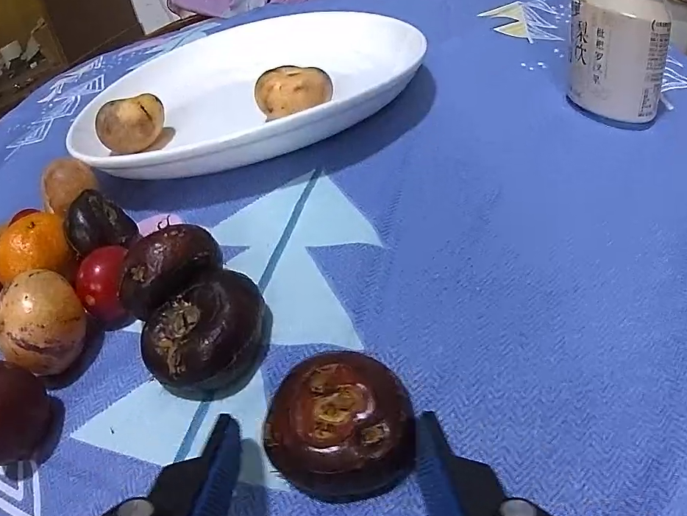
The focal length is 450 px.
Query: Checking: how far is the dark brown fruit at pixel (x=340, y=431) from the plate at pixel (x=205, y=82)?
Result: 0.342 m
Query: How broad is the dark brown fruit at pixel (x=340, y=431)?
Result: Around 0.039 m, I'd say.
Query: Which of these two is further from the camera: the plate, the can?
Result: The more distant is the plate.
